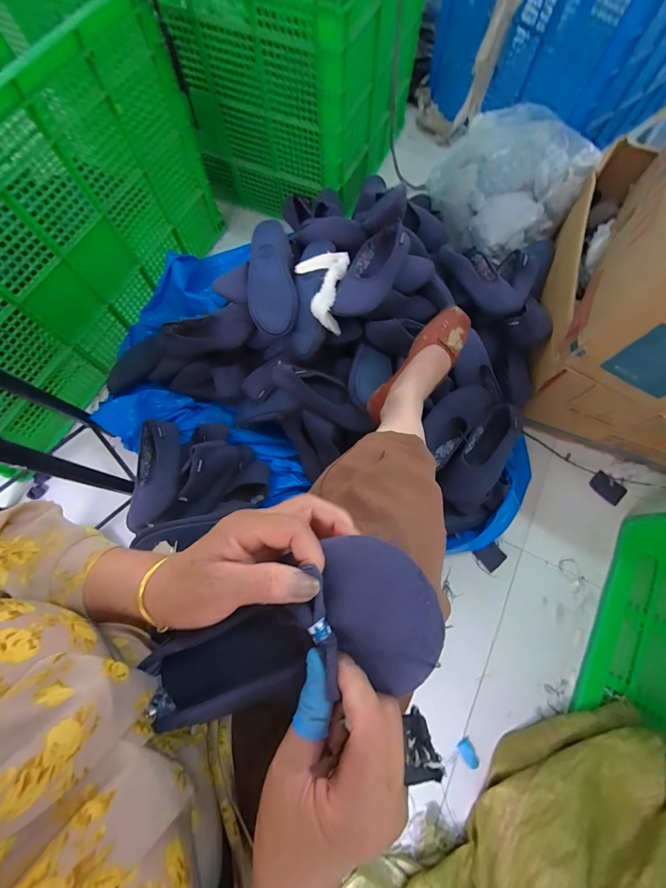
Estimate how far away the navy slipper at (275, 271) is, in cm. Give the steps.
Edges: (265, 220), (276, 337)
True size across the line of sight ≈ 23.8 cm
Apparent size = √((276 − 265)² + (337 − 220)²) = 118 px
Focal length ≈ 330 px
Distance from the camera = focal length × true size / apparent size = 330 × 23.8 / 118 = 66.6 cm
